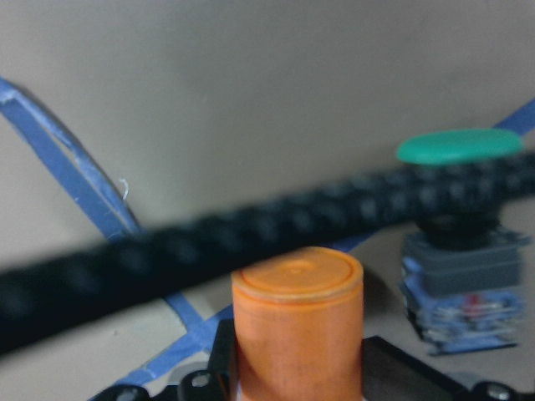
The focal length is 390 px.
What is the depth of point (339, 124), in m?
0.15
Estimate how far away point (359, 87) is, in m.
0.15
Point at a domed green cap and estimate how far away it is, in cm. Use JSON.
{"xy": [454, 146], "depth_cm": 12.6}
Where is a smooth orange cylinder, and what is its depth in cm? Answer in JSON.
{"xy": [298, 300], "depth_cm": 12.0}
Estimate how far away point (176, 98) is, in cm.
15.3
